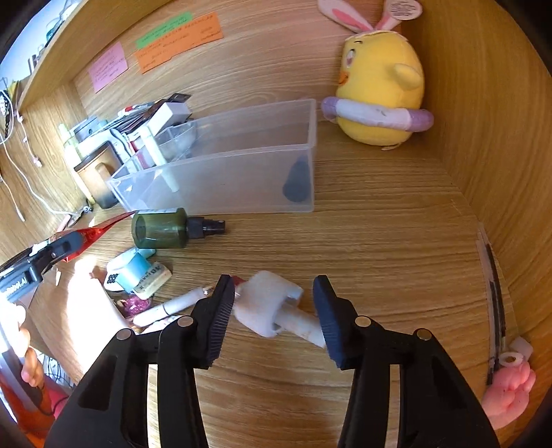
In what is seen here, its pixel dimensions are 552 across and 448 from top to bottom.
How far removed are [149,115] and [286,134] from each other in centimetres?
26.9

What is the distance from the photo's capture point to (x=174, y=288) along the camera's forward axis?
17.7cm

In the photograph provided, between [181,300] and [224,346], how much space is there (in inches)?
2.05

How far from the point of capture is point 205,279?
0.178 m

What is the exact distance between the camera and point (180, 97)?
1.135 feet

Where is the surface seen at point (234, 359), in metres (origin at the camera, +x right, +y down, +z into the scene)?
(-0.026, 0.090, 0.124)

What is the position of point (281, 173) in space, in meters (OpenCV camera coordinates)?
(0.008, -0.047, 0.177)

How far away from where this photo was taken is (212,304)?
8.7cm

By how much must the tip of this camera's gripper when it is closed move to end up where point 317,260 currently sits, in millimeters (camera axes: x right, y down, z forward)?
(35, -10, 39)

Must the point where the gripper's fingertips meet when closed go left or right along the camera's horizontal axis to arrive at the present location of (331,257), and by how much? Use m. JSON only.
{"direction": "right", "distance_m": 0.047}

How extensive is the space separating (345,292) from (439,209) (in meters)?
0.141

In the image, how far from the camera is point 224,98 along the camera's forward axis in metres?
0.364

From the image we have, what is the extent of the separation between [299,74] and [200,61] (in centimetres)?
19.7

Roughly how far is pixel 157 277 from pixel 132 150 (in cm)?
32.5

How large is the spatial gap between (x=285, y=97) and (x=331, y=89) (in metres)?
0.088

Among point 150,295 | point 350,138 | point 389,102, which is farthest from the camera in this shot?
point 350,138

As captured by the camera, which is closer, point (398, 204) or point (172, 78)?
point (398, 204)

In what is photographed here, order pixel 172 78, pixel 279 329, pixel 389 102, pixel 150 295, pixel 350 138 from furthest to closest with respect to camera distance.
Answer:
pixel 172 78 → pixel 350 138 → pixel 389 102 → pixel 150 295 → pixel 279 329

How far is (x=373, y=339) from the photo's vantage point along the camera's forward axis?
0.065 metres

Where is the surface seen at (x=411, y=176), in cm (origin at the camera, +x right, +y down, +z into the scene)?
(17.0, -6.4, 21.4)

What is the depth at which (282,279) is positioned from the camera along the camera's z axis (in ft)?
0.427

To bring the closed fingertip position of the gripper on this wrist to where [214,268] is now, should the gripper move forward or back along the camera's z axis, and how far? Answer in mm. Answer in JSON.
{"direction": "forward", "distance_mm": 55}

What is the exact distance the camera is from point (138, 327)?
0.471ft

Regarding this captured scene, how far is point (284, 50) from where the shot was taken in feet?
0.919

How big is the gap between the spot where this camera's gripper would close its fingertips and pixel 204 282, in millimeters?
77

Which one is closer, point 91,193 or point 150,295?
point 150,295

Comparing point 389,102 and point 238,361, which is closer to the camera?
point 238,361
